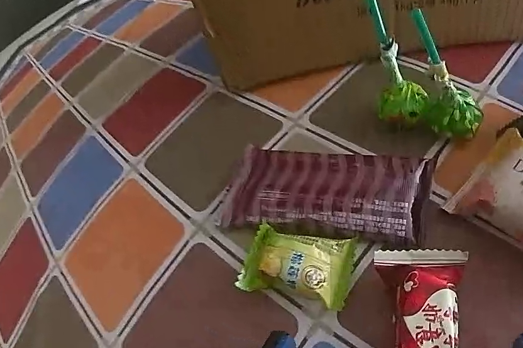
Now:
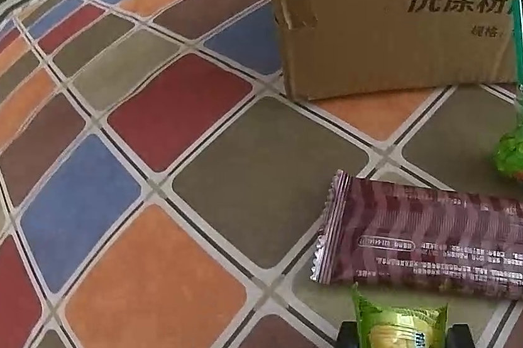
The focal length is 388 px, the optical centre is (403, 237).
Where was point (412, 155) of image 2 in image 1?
[318, 119]
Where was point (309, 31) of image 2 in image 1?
[227, 36]
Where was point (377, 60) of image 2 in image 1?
[285, 50]
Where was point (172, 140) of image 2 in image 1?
[147, 133]
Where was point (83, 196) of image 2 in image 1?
[83, 180]
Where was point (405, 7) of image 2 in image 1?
[294, 4]
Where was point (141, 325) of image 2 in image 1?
[115, 261]
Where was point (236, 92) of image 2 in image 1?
[194, 91]
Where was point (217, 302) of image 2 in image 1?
[166, 238]
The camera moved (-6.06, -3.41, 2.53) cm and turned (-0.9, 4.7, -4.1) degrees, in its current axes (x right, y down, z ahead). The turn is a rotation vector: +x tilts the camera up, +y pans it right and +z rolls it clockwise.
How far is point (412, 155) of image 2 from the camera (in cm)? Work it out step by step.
Same point in image 1: (318, 119)
Lens distortion: too large to triangulate
Depth: about 16.4 cm
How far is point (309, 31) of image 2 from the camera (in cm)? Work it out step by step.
Same point in image 1: (227, 36)
Lens distortion: too large to triangulate
Depth: about 13.1 cm
